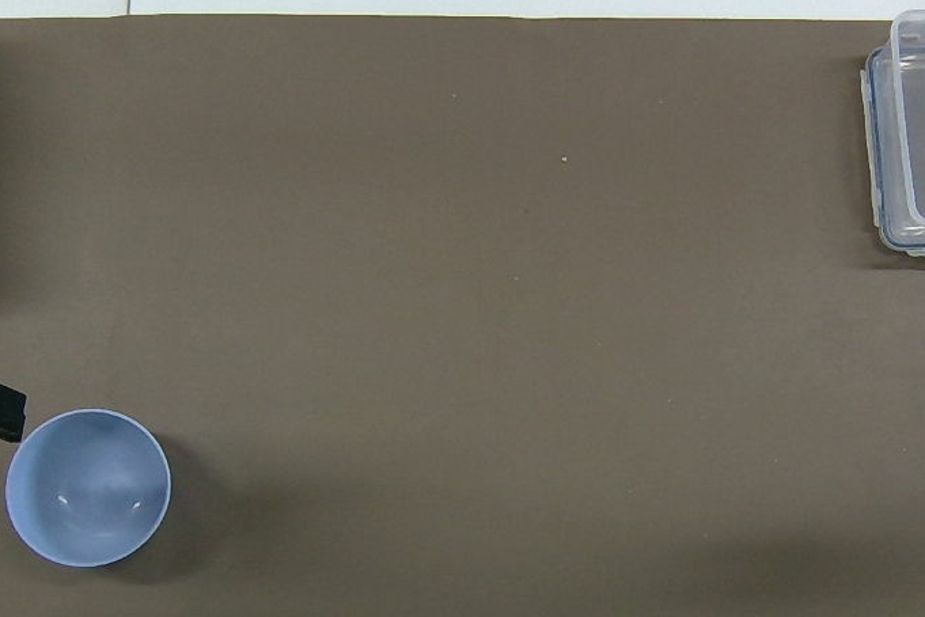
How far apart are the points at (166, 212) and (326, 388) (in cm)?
22.9
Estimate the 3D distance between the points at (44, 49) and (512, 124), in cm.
45.8
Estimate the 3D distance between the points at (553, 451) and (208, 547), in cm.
32.5
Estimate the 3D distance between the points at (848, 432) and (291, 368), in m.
0.518
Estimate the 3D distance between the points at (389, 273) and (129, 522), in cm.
32.5
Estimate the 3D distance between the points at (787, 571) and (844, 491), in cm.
9.0
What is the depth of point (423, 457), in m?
0.853
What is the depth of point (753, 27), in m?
0.899
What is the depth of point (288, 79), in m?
0.891
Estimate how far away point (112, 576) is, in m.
0.837
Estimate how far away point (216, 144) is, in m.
0.890
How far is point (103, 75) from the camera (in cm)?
89.0
